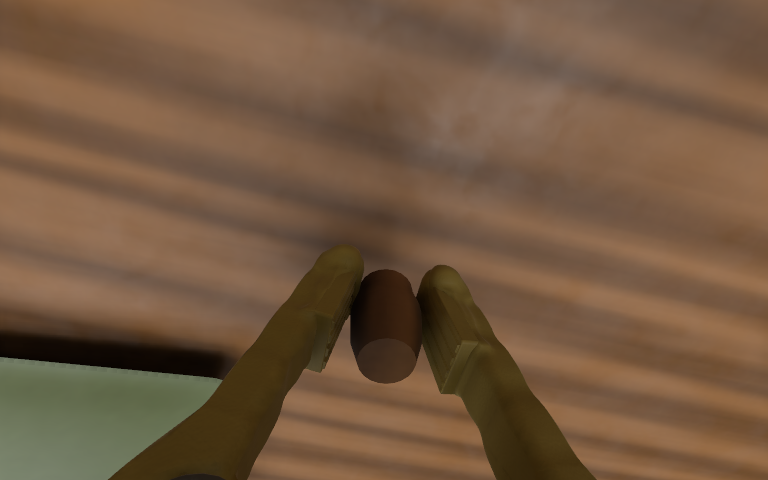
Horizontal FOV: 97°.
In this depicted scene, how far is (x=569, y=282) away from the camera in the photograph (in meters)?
0.197

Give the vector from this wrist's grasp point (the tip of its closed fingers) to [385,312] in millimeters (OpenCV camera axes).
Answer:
(-1, 4, -27)

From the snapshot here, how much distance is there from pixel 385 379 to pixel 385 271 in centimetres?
4.1

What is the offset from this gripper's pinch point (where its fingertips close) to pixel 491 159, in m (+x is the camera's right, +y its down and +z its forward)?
(0.051, -0.059, 0.034)

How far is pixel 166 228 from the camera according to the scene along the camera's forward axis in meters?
0.182

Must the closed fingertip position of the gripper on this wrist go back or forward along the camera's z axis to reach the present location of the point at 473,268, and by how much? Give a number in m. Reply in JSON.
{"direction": "forward", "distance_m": 0.058}

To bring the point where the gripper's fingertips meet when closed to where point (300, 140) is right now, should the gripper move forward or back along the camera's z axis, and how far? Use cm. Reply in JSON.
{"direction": "forward", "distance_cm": 2.9}

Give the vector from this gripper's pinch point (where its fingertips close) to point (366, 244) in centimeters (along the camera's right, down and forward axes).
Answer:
(-1.1, -1.6, 5.2)

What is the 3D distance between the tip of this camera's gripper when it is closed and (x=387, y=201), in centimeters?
5.7

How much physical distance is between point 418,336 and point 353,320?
0.022 metres

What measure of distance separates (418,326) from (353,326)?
0.069 feet

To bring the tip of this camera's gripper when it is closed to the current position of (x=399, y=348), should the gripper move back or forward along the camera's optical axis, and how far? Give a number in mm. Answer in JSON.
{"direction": "back", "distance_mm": 33}

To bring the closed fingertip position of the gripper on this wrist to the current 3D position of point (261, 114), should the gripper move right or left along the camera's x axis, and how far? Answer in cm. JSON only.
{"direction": "left", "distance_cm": 5.9}

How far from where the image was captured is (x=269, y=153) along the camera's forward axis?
0.166 m

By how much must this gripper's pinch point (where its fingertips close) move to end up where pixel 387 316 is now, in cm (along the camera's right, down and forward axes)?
(0.0, 0.5, -2.9)

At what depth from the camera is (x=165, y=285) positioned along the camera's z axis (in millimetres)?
196

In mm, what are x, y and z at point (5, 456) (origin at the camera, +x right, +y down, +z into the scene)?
(-212, 121, 191)

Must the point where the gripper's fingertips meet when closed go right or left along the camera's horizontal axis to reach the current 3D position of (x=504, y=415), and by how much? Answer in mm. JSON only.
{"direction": "right", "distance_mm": 27}

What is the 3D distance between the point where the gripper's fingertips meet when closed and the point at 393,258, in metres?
0.056

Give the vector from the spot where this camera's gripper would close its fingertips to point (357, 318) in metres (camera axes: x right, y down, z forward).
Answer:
(-0.010, 0.007, -0.024)
